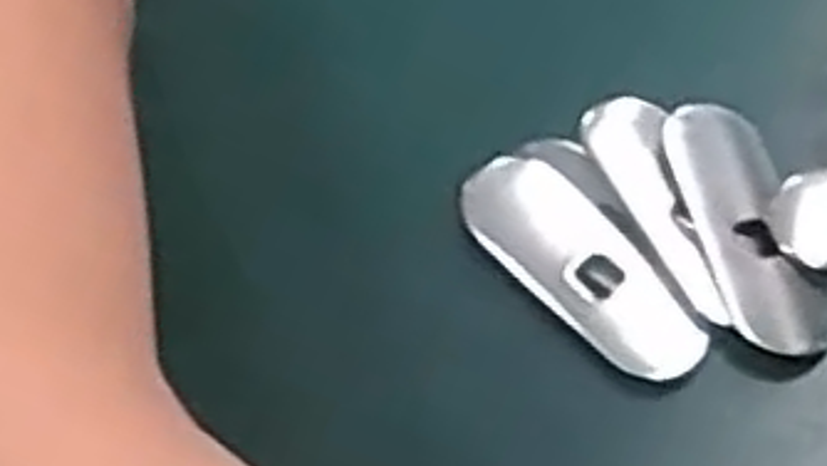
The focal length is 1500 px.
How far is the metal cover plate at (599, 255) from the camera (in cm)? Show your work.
Edge pixels: (477, 169), (694, 370)
Physical size ≈ 5.0 cm
Size in the image = sqrt((694 - 477)^2 + (370 - 169)^2) = 296 px
Distance = focal length * physical size / size in the image = 1500 * 5.0 / 296 = 25.3 cm
